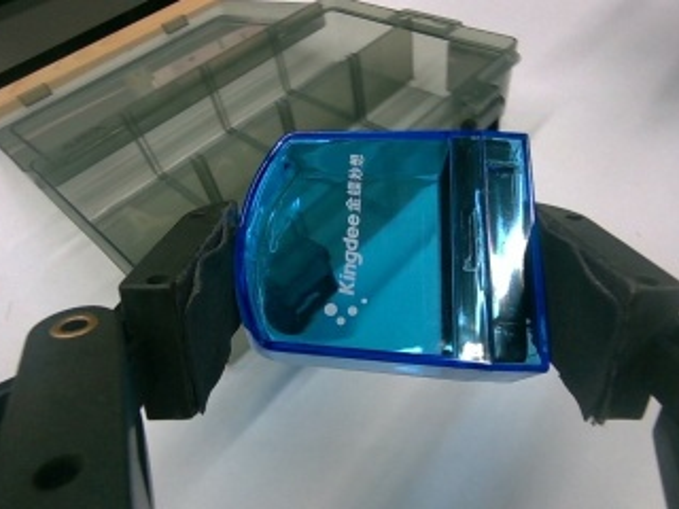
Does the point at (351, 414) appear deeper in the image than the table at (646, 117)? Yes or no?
No.

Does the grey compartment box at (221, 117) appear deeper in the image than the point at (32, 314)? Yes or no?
Yes.

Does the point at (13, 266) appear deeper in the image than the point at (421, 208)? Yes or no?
Yes.

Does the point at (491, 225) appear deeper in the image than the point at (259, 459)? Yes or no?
No.

